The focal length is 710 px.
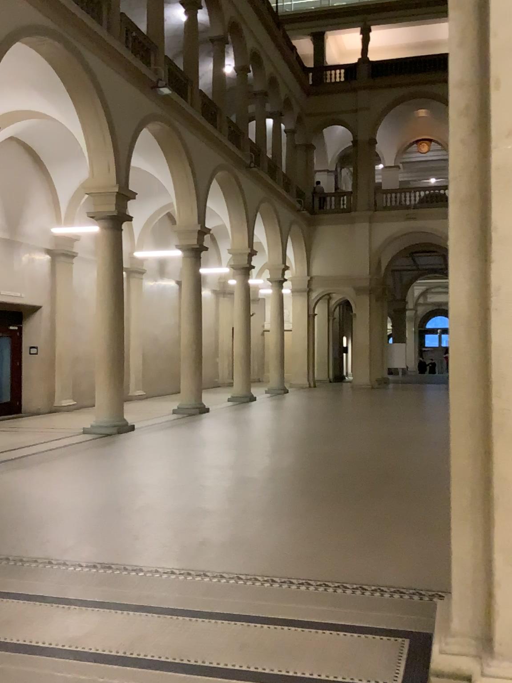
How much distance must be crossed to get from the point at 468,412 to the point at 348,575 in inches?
81.0

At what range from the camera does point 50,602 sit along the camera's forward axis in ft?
14.6

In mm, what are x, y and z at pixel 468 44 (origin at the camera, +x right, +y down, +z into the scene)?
(974, -1362, 3218)

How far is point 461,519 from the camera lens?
126 inches

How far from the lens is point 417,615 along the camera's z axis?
417 cm

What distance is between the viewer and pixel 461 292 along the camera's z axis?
3.24 m

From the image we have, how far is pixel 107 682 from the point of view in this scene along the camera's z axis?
11.2 feet

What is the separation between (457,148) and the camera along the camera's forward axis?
126 inches

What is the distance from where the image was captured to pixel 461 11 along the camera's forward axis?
10.6ft

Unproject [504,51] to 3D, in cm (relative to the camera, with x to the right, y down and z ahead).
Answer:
(107, -125, 302)

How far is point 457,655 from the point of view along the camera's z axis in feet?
10.4

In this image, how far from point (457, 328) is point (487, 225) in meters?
0.49

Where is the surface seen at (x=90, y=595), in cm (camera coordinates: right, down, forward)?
(-105, 162, 456)

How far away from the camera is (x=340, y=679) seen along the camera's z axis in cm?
340
